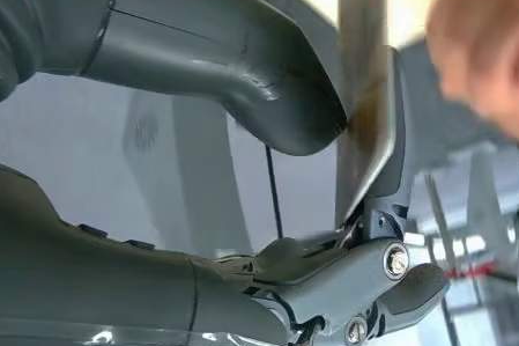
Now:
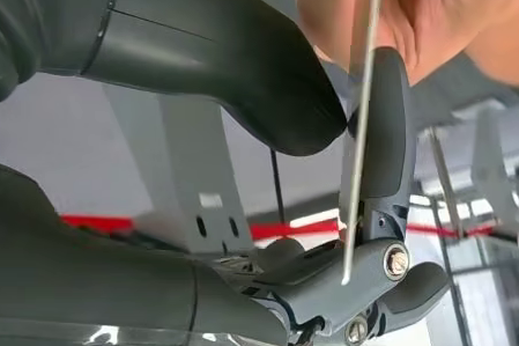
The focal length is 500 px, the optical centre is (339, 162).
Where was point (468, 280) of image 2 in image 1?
[464, 319]
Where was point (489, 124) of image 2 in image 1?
[483, 166]
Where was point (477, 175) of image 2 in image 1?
[473, 216]
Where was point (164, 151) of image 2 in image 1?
[183, 210]
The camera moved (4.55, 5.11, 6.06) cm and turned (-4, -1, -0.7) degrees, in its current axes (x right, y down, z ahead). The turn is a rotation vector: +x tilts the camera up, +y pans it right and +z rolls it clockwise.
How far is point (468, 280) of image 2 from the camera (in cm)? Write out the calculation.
Same point in image 1: (464, 319)
Lens distortion: small
Without the rotation = (464, 319) rotated by (4, 1, 0.7) degrees = (469, 284)
Shift in y = 284 - 280 = 4 px, too small to triangulate
Estimated depth ≈ 634.8 cm
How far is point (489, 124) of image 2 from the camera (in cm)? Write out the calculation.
Same point in image 1: (483, 166)
Lens distortion: small
Without the rotation = (483, 166) rotated by (4, 1, 0.7) degrees = (493, 133)
Shift in y = 133 - 124 = 9 px, too small to triangulate
Estimated depth ≈ 361.3 cm
